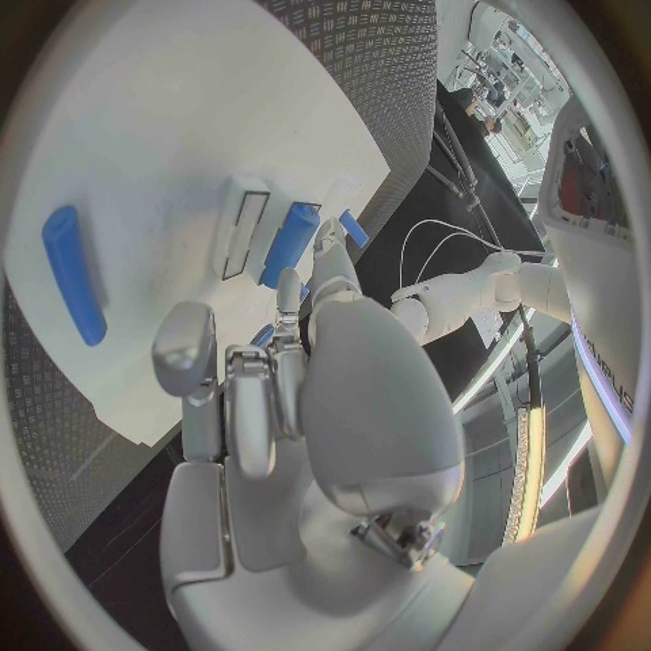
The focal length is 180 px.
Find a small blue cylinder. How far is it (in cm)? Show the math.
Position in the image: (301, 223)
Edges: (276, 238), (302, 253)
Apparent size = √((302 − 276)² + (253 − 238)²) = 30 px
Real size ≈ 2.0 cm
Depth = focal length × real size / apparent size = 180 × 2.0 / 30 = 12.0 cm
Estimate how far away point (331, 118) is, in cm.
9.4
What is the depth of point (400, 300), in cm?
35.5
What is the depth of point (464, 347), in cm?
93.7
